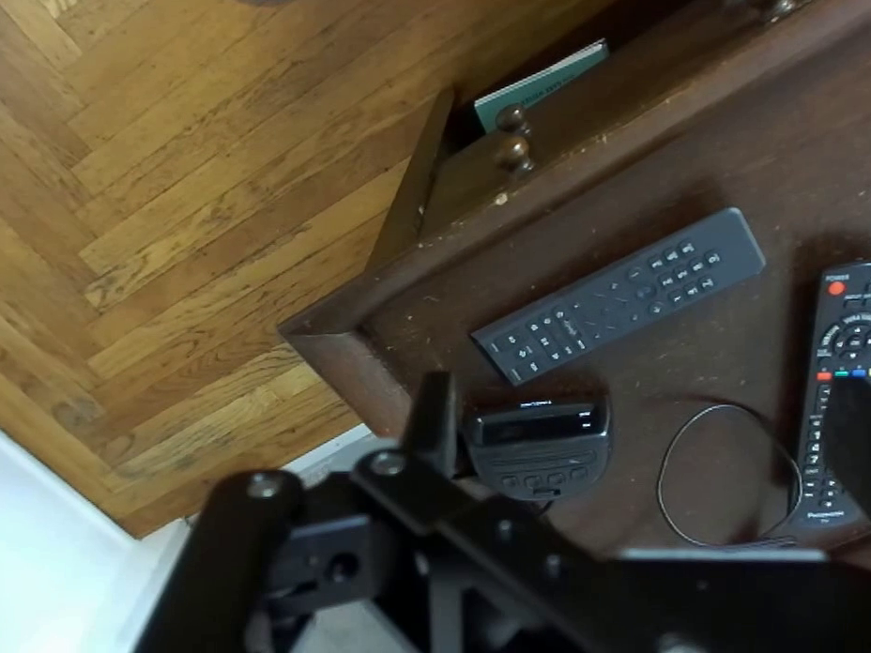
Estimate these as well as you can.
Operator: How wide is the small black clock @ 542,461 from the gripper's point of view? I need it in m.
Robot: 0.09m
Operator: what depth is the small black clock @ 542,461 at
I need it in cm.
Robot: 45cm
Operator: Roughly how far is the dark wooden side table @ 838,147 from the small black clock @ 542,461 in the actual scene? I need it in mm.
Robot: 256mm
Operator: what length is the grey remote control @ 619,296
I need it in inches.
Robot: 7in
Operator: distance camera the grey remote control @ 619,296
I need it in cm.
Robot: 40cm
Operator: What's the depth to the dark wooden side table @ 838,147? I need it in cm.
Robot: 38cm
